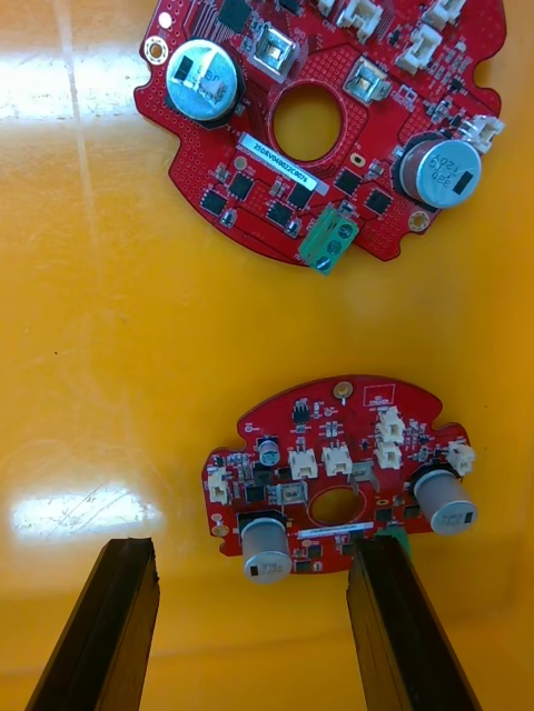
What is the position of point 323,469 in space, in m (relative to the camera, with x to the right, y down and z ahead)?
(0.022, 0.041, 0.145)

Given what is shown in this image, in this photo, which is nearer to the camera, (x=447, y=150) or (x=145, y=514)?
(x=447, y=150)

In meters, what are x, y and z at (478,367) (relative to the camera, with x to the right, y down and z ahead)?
(0.077, 0.008, 0.150)

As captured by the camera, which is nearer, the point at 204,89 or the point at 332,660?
the point at 204,89

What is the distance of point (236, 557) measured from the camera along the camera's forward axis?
0.168 metres

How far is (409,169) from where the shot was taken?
0.365 ft

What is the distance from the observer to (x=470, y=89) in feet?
0.367

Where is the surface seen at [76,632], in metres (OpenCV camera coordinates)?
(-0.032, 0.052, 0.078)

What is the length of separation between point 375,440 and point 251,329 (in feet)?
0.178

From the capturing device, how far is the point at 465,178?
10.6 cm

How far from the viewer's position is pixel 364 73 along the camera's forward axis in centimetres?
10.9

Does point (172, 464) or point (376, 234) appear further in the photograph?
point (172, 464)

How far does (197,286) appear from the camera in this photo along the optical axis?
0.134m

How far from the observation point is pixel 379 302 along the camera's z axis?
140 mm

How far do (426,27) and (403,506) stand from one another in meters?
0.146

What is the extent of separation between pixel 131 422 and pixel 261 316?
0.186ft

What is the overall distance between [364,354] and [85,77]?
0.375ft

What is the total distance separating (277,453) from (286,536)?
36mm

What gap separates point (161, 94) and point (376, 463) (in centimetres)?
12.9

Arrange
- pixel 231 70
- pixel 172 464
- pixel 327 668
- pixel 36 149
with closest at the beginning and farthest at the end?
pixel 231 70 < pixel 36 149 < pixel 172 464 < pixel 327 668

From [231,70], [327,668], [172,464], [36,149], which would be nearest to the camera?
[231,70]

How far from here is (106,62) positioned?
0.113 metres

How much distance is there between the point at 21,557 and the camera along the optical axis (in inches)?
6.31
